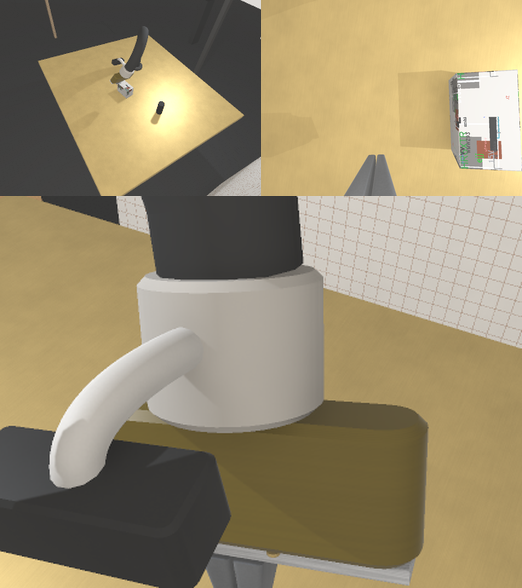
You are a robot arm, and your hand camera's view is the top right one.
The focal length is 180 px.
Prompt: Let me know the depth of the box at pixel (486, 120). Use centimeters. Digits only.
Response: 16.5

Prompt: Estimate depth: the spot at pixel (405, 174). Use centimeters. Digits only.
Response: 24.7

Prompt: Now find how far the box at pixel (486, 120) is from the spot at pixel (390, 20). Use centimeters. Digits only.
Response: 18.4

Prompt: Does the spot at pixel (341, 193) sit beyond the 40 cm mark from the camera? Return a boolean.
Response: False

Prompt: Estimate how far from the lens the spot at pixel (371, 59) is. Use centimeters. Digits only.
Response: 25.9

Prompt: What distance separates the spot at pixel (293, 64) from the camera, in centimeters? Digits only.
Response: 28.6

